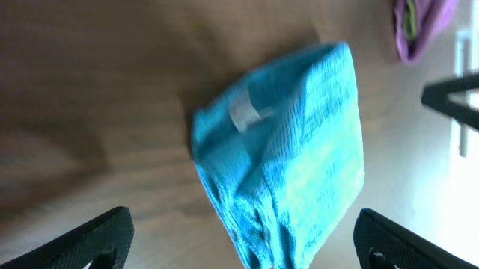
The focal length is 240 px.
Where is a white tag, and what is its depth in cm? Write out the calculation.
Location: (245, 116)
Opposite edges: (236, 99), (250, 125)
Size in the image = sqrt((250 - 236)**2 + (125 - 99)**2) = 30 px
Physical size ~ 1.9 cm
Depth = focal length * physical size / size in the image = 240 * 1.9 / 30 = 15.2 cm
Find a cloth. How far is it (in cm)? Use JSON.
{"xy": [280, 168], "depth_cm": 13.3}
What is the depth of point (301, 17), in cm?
20.9
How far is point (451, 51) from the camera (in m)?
0.68
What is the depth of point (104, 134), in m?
0.11
